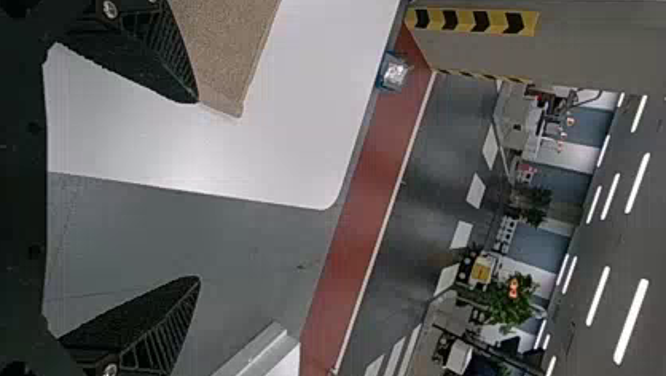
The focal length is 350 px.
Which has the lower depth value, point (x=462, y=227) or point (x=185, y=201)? Point (x=185, y=201).
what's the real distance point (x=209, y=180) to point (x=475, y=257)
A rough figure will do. 8.9 meters.
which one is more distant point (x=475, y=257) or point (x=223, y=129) Point (x=475, y=257).
